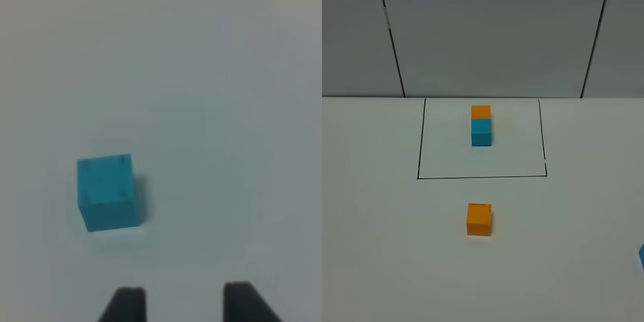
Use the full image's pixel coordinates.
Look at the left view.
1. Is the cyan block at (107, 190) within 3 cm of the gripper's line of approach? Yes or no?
no
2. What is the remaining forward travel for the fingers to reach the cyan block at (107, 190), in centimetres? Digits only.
18.1
